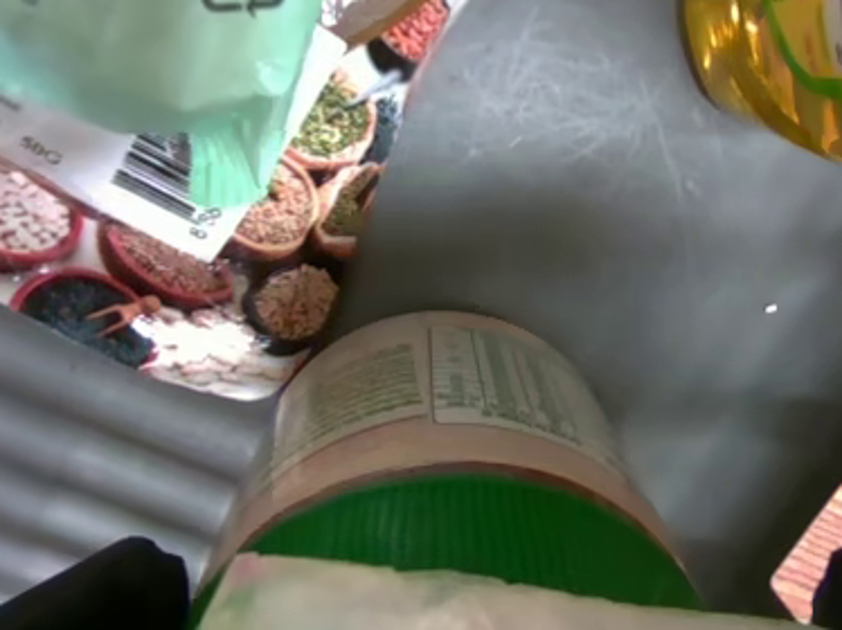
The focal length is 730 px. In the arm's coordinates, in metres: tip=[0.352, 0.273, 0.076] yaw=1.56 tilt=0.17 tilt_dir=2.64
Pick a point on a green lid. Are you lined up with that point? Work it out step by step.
Green lid: pixel (442, 527)
Spot straight below the gripper: (464, 408)
Gap right in the picture ≈ -0.005 m
Gap up in the picture ≈ 0.016 m (as if seen from straight overhead; perspective puts the point's pixel below the landing spot)
Picture right, in the arm's axes = (cos(yaw), sin(yaw)) = (cos(1.56), sin(1.56)) = (0.011, 1.000)
Picture up, in the arm's axes = (-sin(yaw), cos(yaw)) = (-1.000, 0.011)
Move = gap right × picture right + gap up × picture up = -0.005 × (0.011, 1.000) + 0.016 × (-1.000, 0.011) = (-0.016, -0.005) m
New position = tip + move = (0.352, 0.273) + (-0.016, -0.005) = (0.336, 0.268) m
Distance to move = √((-0.016)² + (-0.005)²) = 0.017 m
Lined up (within 0.02 m)? 0.017 < 0.02, so yes
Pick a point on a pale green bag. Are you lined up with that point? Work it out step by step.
Pale green bag: pixel (64, 5)
Spot straight below the gripper: (464, 408)
Gap right in the picture ≈ -0.044 m
Gap up in the picture ≈ 0.070 m
Picture right, in the arm's axes = (cos(yaw), sin(yaw)) = (cos(1.56), sin(1.56)) = (0.011, 1.000)
Picture up, in the arm's axes = (-sin(yaw), cos(yaw)) = (-1.000, 0.011)
Move = gap right × picture right + gap up × picture up = -0.044 × (0.011, 1.000) + 0.070 × (-1.000, 0.011) = (-0.070, -0.043) m
New position = tip + move = (0.352, 0.273) + (-0.070, -0.043) = (0.282, 0.230) m
Distance to move = √((-0.070)² + (-0.043)²) = 0.082 m
Lined up (within 0.02 m)? 0.082 ≥ 0.02, so no
